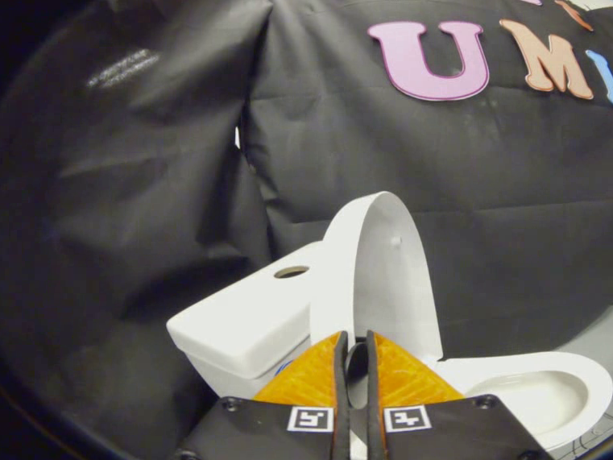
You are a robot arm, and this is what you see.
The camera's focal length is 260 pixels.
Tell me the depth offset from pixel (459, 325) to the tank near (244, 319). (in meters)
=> -0.425 m
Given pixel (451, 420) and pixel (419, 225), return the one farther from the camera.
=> pixel (419, 225)
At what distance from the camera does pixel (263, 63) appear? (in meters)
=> 0.588 m
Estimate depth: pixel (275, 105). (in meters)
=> 0.624 m
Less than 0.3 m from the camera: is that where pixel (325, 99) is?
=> no
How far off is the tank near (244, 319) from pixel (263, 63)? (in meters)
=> 0.724 m
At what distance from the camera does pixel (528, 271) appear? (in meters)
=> 0.531 m
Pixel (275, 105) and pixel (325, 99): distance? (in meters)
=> 0.132 m
